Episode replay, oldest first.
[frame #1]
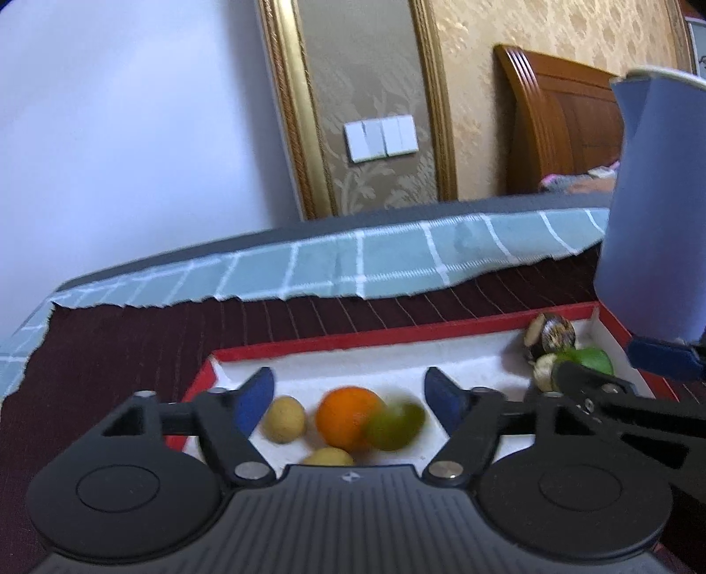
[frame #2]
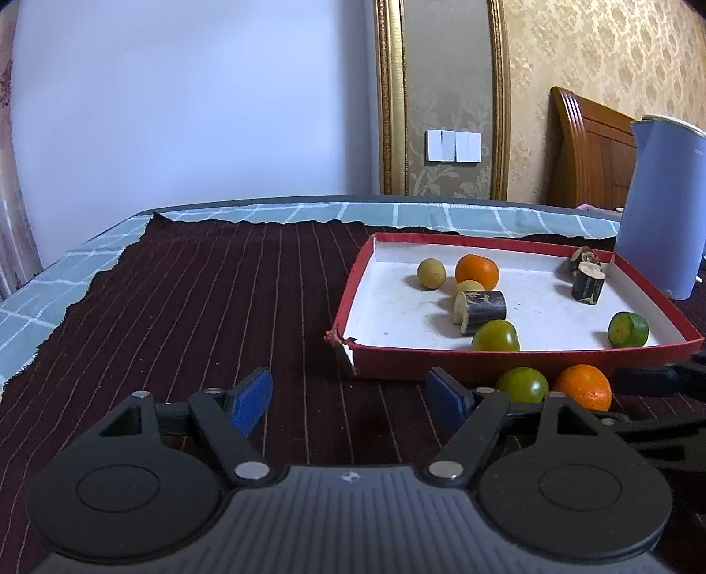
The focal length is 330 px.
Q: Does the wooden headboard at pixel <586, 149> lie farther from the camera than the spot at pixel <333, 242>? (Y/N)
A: Y
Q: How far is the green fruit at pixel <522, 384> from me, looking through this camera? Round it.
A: approx. 17 centimeters
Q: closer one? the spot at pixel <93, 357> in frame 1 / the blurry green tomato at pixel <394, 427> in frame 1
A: the blurry green tomato at pixel <394, 427> in frame 1
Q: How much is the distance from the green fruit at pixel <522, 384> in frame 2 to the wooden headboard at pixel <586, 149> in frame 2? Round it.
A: approx. 111 centimeters
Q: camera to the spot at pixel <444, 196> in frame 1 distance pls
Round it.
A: approx. 83 centimeters
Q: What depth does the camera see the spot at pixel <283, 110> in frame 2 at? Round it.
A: approx. 82 centimeters
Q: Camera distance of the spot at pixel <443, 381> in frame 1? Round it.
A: approx. 12 centimeters
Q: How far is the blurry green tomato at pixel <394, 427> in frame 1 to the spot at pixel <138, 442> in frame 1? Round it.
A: approx. 13 centimeters
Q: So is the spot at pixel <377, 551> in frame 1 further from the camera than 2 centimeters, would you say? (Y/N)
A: Y
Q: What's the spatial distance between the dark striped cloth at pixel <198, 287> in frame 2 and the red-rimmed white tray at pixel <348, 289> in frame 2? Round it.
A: approx. 19 centimeters
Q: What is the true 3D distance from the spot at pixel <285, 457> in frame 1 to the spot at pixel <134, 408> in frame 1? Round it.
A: approx. 14 centimeters
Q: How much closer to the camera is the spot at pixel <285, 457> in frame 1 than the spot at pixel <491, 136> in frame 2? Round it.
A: 65 centimeters
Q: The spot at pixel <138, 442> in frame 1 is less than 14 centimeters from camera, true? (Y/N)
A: Y
